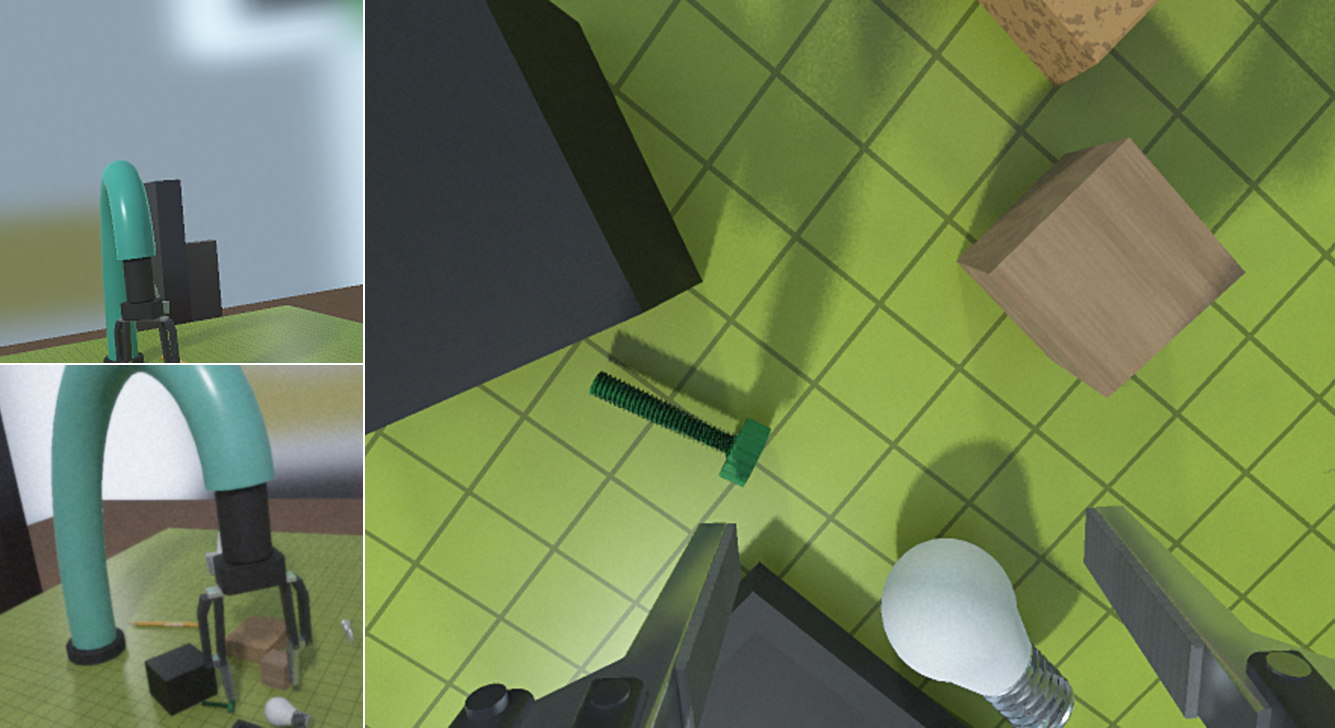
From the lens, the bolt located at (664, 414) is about 14.4 cm away.
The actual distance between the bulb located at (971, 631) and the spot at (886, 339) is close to 6.4 cm.
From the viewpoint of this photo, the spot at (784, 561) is 16.3 cm away.
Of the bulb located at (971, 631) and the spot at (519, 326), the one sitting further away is the bulb located at (971, 631).
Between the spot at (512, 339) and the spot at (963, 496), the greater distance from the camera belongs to the spot at (963, 496).
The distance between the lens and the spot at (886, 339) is 15.1 cm.
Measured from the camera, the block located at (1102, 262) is 11.6 cm away.
